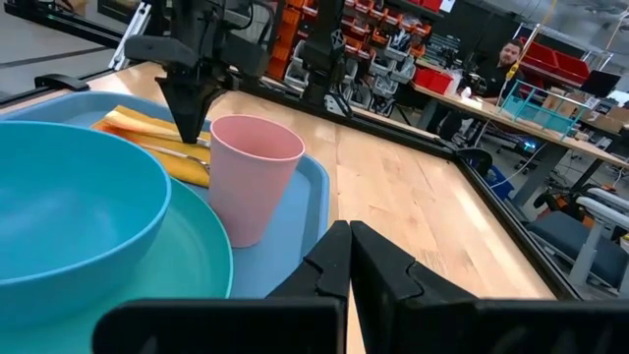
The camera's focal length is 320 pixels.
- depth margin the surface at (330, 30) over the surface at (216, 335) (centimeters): 58.3
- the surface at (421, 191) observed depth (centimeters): 56.1
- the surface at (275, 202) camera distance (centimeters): 28.8
